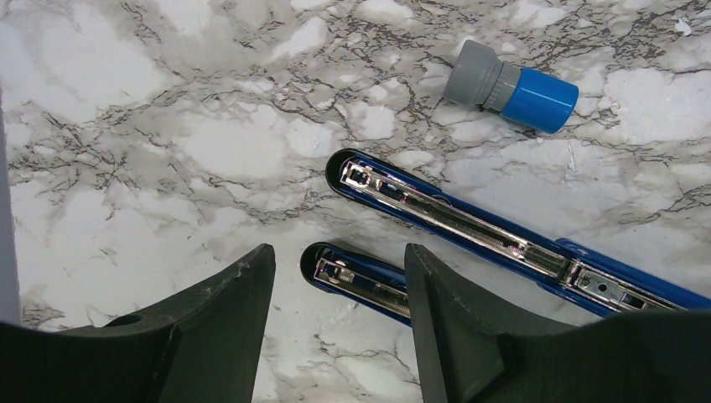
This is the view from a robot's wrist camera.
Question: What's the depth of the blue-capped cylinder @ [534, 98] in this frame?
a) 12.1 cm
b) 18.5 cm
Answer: b)

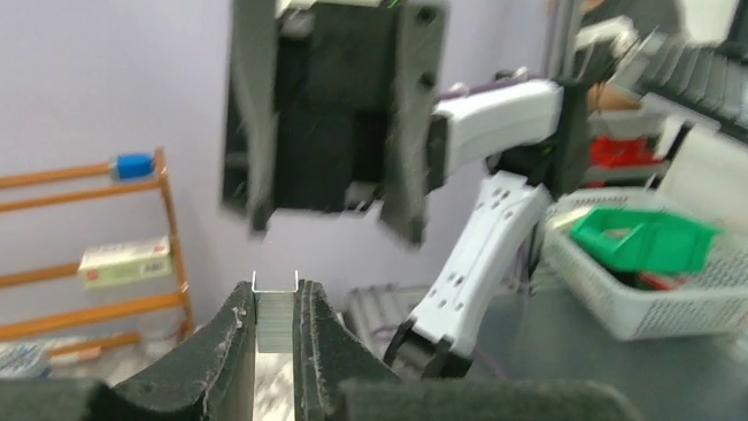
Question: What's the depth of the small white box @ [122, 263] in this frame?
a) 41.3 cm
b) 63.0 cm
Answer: b)

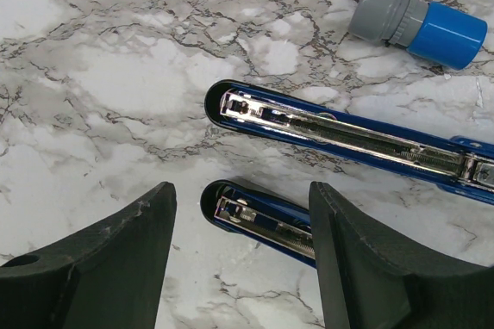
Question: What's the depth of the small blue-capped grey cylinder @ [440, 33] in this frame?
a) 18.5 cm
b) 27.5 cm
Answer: a)

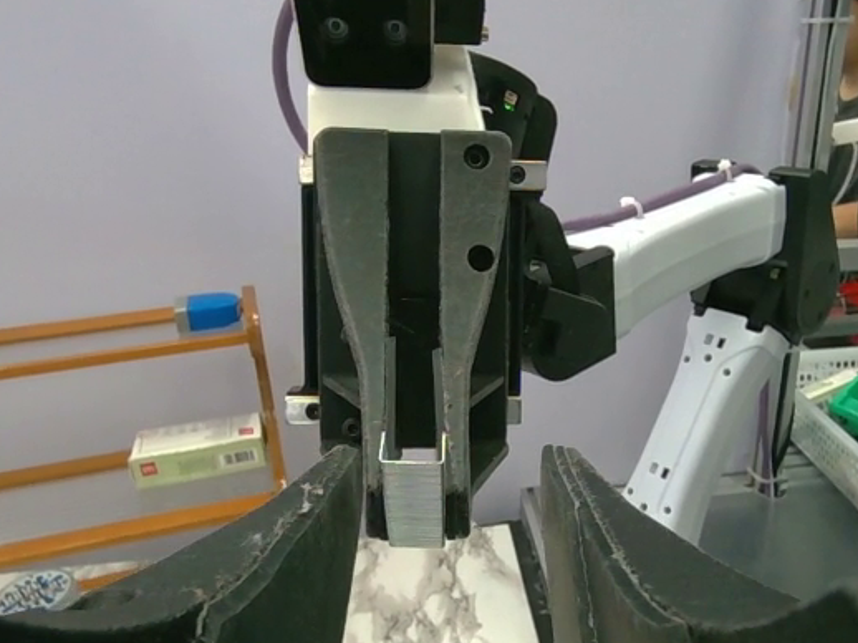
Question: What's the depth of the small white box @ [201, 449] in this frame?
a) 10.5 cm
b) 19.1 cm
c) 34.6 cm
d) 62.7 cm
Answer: d)

